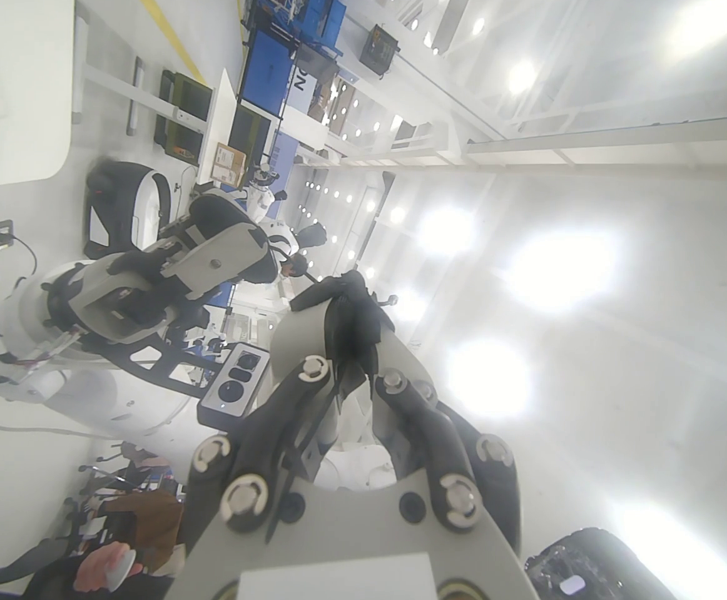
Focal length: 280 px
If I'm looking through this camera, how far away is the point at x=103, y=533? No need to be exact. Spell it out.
two hundred sixty-one centimetres
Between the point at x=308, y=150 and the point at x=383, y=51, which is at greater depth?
the point at x=308, y=150
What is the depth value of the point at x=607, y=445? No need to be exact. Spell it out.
three hundred six centimetres
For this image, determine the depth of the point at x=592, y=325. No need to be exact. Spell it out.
three hundred thirty-two centimetres
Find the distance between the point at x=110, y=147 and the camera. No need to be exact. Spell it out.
one hundred seventy-six centimetres
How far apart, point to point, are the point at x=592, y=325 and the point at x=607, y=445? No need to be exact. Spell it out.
one hundred thirty-three centimetres
